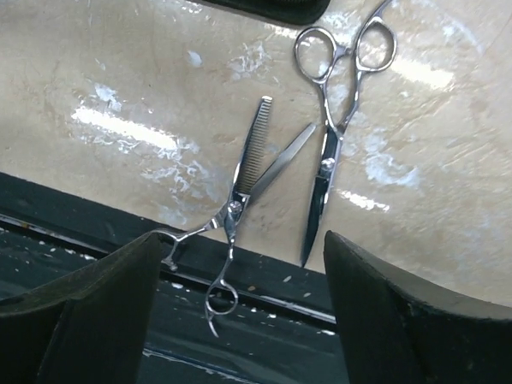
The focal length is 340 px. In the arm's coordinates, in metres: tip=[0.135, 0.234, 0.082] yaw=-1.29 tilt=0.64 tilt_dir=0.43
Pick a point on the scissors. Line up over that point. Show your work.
Scissors: pixel (336, 130)
Going straight down, the gripper lands at: (254, 201)
Gap right in the picture ≈ 0.048 m
Gap up in the picture ≈ 0.046 m
Picture right, in the arm's axes = (cos(yaw), sin(yaw)) = (cos(-1.29), sin(-1.29)) = (0.277, -0.961)
Picture up, in the arm's axes = (-sin(yaw), cos(yaw)) = (0.961, 0.277)
Move = gap right · picture right + gap up · picture up = 0.048 · (0.277, -0.961) + 0.046 · (0.961, 0.277) = (0.058, -0.033) m
New position = tip + move = (0.135, 0.234) + (0.058, -0.033) = (0.193, 0.201) m
Length of the move = √(0.058² + (-0.033)²) = 0.067 m
Lined up before the move (within 0.02 m)? 0.067 ≥ 0.02, so no
